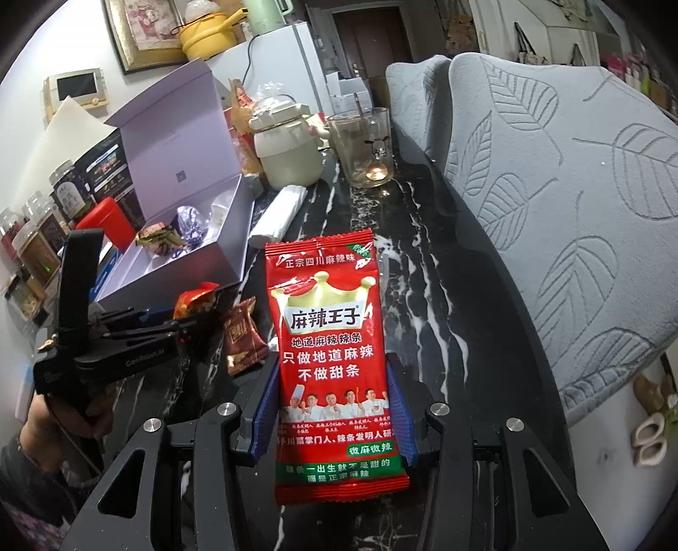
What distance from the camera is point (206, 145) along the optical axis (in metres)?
0.362

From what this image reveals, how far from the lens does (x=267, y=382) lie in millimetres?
93

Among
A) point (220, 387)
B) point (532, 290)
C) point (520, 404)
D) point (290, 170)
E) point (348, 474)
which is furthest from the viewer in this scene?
point (290, 170)

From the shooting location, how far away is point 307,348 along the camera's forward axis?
0.113 metres

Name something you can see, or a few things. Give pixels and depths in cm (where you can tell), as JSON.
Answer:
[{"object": "tall red snack bag", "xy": [331, 352], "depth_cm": 11.2}, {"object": "red container", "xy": [106, 221]}]

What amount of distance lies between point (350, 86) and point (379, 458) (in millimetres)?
857

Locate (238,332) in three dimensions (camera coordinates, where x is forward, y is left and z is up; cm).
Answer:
(21.4, 8.2, -3.7)

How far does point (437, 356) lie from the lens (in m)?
0.166

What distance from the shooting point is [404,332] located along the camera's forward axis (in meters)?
0.187

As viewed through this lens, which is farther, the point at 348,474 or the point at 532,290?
the point at 532,290

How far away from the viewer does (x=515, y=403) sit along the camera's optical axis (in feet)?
0.414

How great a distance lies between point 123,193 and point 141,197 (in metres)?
0.053

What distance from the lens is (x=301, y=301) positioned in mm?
123

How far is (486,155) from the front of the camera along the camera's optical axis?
0.902ft

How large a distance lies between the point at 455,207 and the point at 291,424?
292 mm

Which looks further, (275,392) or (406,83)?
(406,83)

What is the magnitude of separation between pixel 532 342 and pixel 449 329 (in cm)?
6.8

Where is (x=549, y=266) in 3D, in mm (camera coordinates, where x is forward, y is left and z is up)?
(189, -210, 22)
